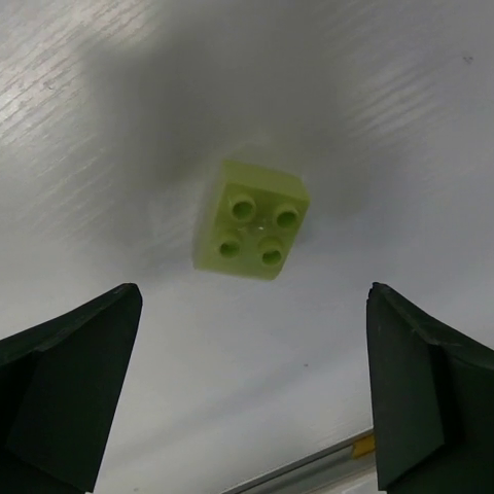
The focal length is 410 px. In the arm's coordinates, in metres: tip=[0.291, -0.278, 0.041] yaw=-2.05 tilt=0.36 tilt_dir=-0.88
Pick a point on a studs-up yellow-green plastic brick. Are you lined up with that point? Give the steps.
Studs-up yellow-green plastic brick: at (252, 218)
Spot straight below the gripper: (234, 278)
Offset right in the image ≈ 0.006 m
Offset up in the image ≈ 0.027 m
Image right, in the arm's axes = (cos(yaw), sin(yaw)) = (cos(-2.05), sin(-2.05)) = (-0.461, -0.887)
Image up, in the arm's axes = (-sin(yaw), cos(yaw)) = (0.887, -0.461)
Move = offset right * image right + offset up * image up = 0.006 * (-0.461, -0.887) + 0.027 * (0.887, -0.461) = (0.021, -0.018) m
New position = tip + move = (0.291, -0.278) + (0.021, -0.018) = (0.312, -0.296) m
Length of the move = sqrt(0.021^2 + (-0.018)^2) = 0.028 m
Lined up (within 0.02 m)? 0.028 >= 0.02, so no
